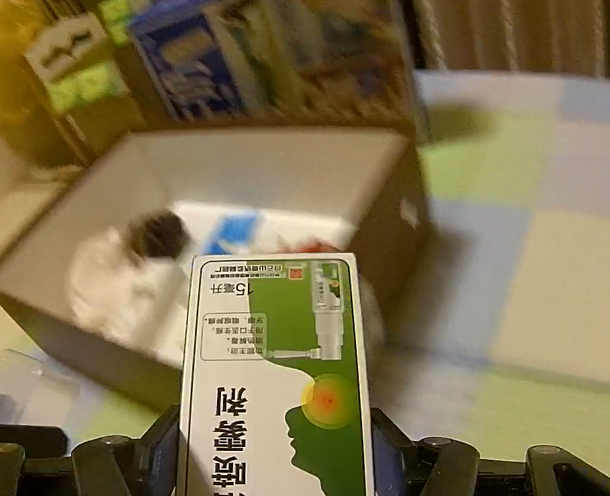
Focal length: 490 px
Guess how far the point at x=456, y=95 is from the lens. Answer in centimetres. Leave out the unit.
61.7
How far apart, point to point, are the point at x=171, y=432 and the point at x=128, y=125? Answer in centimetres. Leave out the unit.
131.2
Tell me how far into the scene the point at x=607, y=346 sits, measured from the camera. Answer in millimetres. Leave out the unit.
309
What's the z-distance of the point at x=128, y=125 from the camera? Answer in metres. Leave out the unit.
1.288
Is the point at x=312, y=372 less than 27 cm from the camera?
yes
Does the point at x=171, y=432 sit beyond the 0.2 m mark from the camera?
no
